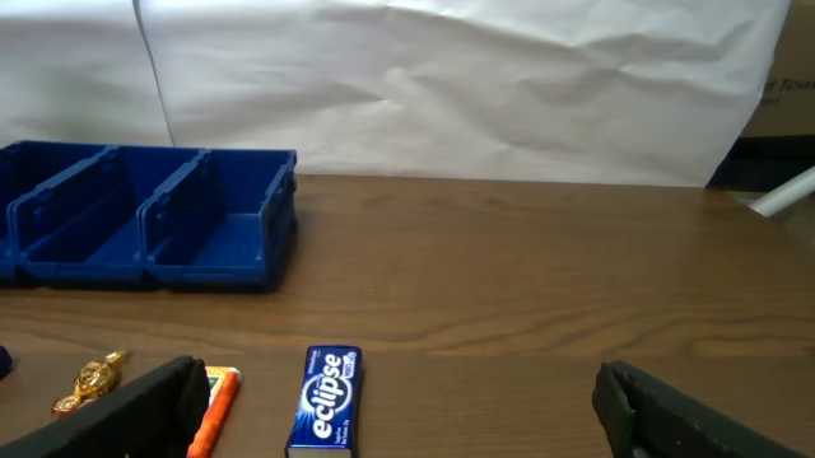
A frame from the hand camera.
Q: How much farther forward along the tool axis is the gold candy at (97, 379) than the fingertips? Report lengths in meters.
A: Looks like 0.117m.
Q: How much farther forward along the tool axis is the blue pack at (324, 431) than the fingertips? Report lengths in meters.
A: Looks like 0.080m.
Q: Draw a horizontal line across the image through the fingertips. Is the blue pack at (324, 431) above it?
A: No.
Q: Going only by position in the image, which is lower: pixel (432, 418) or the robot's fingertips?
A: In the image, pixel (432, 418) appears lower than the robot's fingertips.
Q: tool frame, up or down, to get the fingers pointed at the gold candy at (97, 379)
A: Go down.
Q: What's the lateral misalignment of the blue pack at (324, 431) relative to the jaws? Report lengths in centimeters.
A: Roughly 4.8cm to the left.
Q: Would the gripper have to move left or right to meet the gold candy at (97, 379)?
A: My answer: left.
